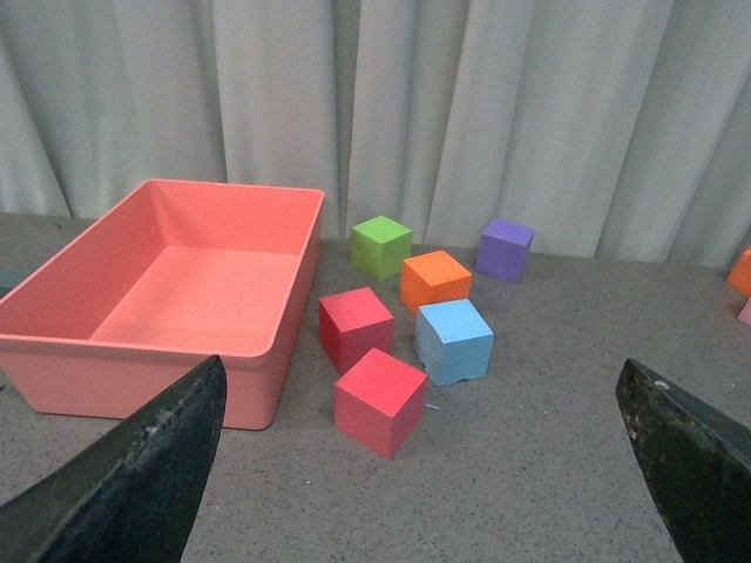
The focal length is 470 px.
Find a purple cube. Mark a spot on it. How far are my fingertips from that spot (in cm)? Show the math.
Where the fingertips would meet: at (422, 373), depth: about 10.2 cm
Purple cube: at (507, 241), depth: about 62.8 cm
Forward = object depth - fingertip depth = 62.8 - 10.2 = 52.6 cm
Right of the fingertips: about 16.8 cm
Down from the fingertips: about -8.2 cm
Straight-line distance = sqrt(forward^2 + right^2 + down^2) = sqrt(52.6^2 + 16.8^2 + (-8.2)^2) = 55.8 cm
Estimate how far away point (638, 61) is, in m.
0.566
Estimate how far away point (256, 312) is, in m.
0.565
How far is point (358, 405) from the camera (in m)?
0.389
